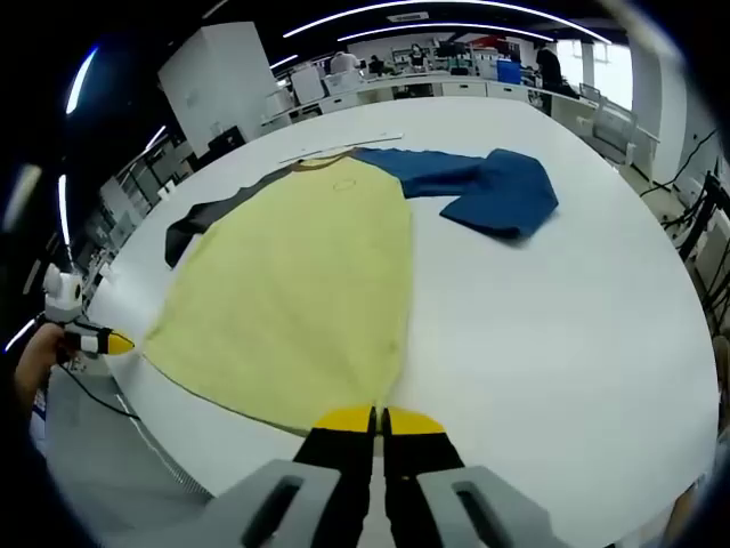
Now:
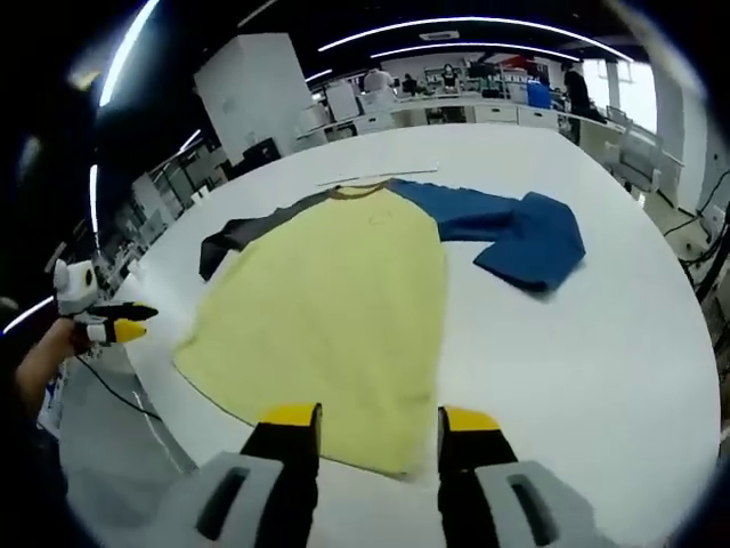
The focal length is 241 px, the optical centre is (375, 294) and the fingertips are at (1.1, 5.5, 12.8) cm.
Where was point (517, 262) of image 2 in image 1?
[486, 211]
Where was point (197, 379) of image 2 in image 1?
[168, 368]
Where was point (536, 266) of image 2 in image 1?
[506, 214]
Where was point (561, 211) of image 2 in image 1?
[530, 165]
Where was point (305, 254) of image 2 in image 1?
[267, 225]
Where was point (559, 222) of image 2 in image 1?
[528, 174]
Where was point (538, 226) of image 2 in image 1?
[507, 179]
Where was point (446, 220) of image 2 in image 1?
[410, 178]
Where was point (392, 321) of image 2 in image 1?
[358, 279]
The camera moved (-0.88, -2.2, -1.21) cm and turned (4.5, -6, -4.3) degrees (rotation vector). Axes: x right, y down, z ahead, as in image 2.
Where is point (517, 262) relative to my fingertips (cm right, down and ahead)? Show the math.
In image 1: (486, 211)
Lens distortion: too large to triangulate
Depth ≈ 21.1 cm
Right of the camera ≈ 14.3 cm
Down from the camera ≈ -3.3 cm
From the fingertips = (right, down, depth) - fingertips = (14.3, -3.3, 21.1) - (1.1, 5.5, 12.8) = (13.2, -8.8, 8.3) cm
Would the fingertips close on that exact spot? no
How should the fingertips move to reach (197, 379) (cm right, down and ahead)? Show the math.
In image 1: (168, 368)
Lens distortion: too large to triangulate
Depth ≈ 22.1 cm
Right of the camera ≈ -21.7 cm
Down from the camera ≈ 10.3 cm
From the fingertips = (right, down, depth) - fingertips = (-21.7, 10.3, 22.1) - (1.1, 5.5, 12.8) = (-22.8, 4.8, 9.3) cm
Would the fingertips close on that exact spot? no
